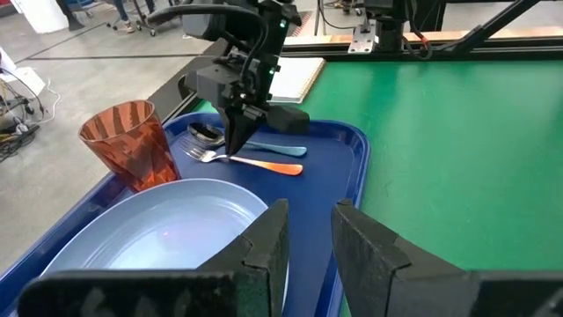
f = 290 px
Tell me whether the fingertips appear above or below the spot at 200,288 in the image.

above

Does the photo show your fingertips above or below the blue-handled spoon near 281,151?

below

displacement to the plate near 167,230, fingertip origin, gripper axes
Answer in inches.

left 6 inches, down 6 inches, forward 8 inches

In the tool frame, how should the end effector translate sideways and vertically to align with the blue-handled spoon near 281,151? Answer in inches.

left 1 inch, down 3 inches

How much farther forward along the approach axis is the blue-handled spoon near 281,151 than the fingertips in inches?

about 13 inches

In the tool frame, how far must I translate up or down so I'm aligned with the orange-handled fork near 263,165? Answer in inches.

down 4 inches

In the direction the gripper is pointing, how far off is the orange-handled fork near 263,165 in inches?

about 12 inches

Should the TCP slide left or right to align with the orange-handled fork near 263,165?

left

